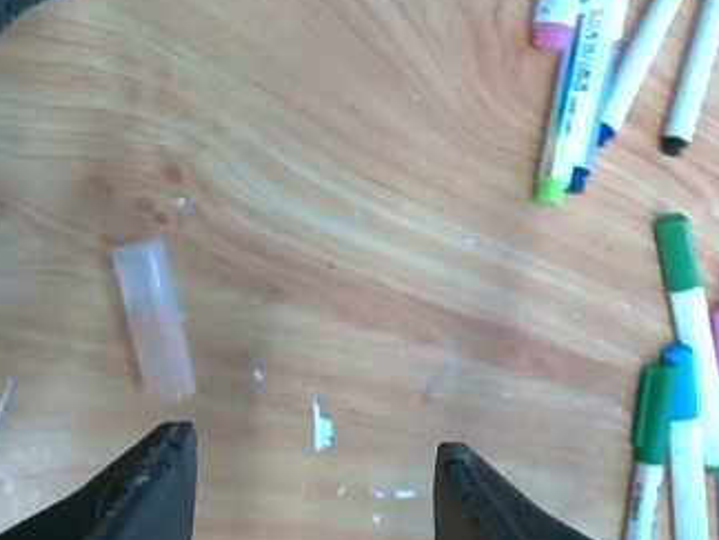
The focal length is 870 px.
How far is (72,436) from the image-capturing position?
0.653 ft

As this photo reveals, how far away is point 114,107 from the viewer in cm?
20.4

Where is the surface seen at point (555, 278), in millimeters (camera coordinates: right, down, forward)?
(70, 4, 314)

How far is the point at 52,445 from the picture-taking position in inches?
7.72

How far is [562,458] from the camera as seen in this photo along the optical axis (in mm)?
323

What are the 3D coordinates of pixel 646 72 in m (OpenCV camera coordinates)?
(0.110, -0.075, 0.344)

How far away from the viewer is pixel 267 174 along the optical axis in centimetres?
23.2

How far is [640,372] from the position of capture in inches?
13.91

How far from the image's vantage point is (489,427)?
295mm

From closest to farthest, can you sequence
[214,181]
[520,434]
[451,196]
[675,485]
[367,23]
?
[214,181], [367,23], [451,196], [520,434], [675,485]

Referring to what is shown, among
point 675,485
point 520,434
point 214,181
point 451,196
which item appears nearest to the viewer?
point 214,181

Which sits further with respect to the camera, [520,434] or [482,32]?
[520,434]

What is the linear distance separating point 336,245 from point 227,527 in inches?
3.30

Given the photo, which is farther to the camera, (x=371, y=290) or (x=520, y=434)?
(x=520, y=434)

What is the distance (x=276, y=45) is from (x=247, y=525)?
129 millimetres

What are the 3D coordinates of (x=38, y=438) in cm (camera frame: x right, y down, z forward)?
(-7.4, 3.9, 19.4)

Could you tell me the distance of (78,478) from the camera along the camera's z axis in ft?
0.658

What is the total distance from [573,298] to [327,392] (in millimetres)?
116

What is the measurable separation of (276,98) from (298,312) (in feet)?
0.188

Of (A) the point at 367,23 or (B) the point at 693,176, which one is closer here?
(A) the point at 367,23

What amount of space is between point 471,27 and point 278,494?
0.508ft

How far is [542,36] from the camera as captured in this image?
0.294m

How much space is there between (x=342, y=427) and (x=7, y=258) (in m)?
0.109
